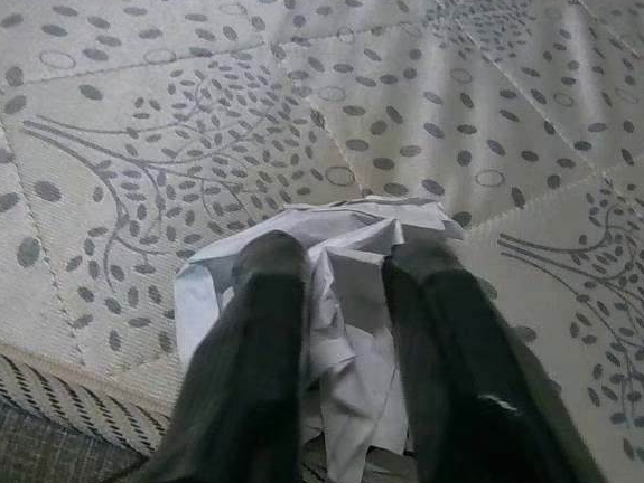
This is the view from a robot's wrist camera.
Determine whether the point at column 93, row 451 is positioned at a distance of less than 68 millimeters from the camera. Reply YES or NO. NO
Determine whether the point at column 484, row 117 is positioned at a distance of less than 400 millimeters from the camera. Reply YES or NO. YES
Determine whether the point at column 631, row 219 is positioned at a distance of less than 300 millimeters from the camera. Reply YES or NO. YES
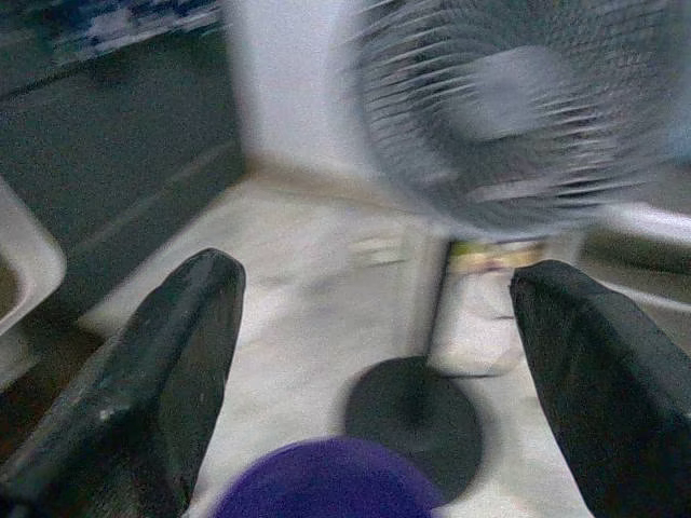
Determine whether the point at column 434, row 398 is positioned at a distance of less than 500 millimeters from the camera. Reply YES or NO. NO
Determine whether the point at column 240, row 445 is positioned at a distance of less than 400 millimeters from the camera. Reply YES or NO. NO
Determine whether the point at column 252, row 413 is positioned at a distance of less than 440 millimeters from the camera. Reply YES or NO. NO
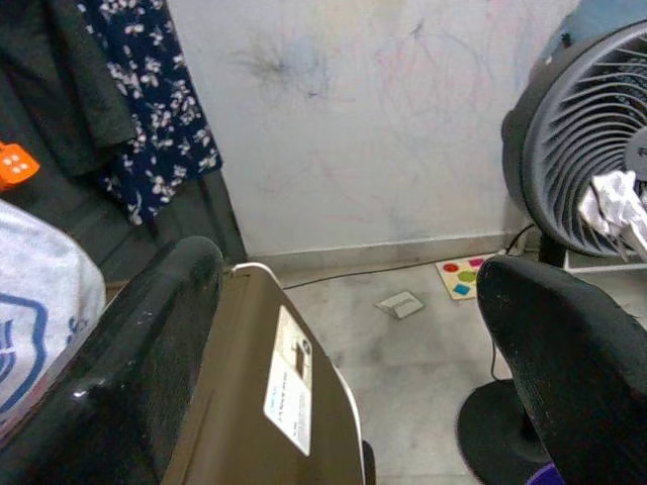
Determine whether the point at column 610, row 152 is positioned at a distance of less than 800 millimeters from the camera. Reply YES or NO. YES
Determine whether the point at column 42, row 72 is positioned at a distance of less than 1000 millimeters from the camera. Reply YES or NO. YES
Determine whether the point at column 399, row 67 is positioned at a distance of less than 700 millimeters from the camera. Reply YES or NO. NO
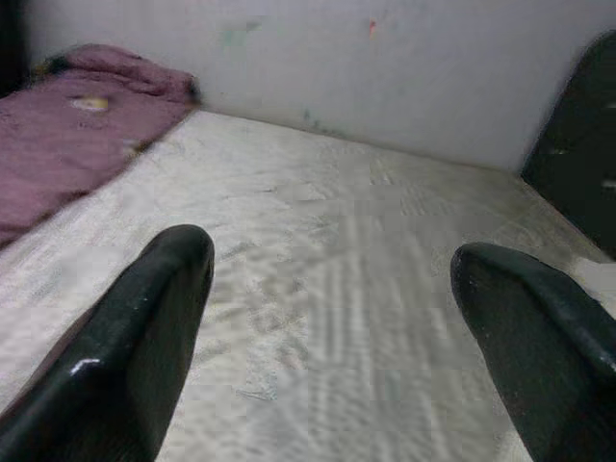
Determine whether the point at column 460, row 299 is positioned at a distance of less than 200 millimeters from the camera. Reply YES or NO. YES
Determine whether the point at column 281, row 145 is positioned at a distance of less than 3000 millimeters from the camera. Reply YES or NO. YES
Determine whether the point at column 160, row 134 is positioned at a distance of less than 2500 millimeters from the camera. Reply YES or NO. YES
